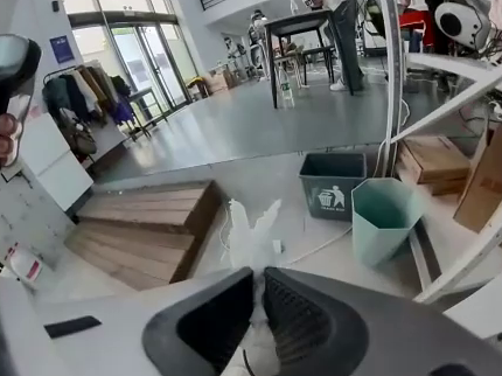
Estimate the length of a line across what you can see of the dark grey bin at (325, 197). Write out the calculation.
Physical span ≈ 31.2 cm
Opposite edges: (333, 153), (333, 220)
Span in the image = 220 - 153 = 67 px
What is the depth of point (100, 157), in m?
2.042
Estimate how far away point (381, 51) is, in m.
3.619
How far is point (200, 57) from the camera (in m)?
4.592
